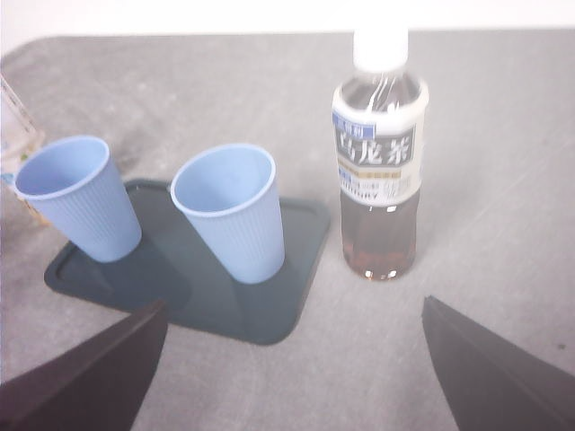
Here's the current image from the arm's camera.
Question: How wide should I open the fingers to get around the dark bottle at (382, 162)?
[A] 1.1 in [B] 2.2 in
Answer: B

